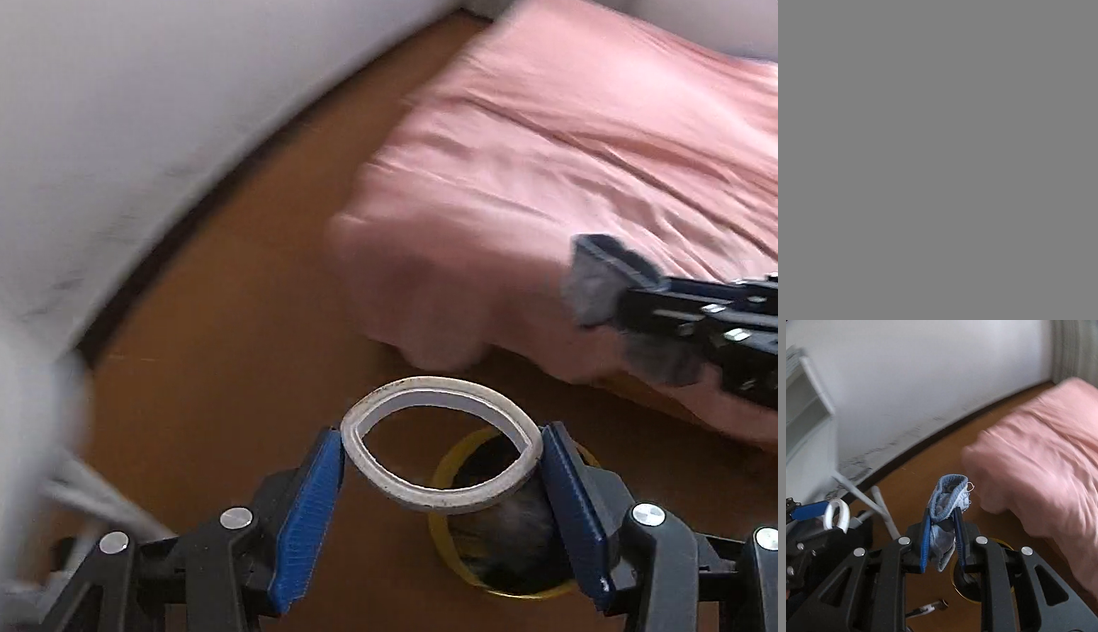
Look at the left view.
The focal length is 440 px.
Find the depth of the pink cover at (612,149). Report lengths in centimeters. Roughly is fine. 69cm
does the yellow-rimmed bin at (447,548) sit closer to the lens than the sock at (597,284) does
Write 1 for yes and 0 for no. 0
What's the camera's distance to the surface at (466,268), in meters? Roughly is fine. 0.49m
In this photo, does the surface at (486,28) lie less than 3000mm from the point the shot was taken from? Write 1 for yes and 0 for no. 1
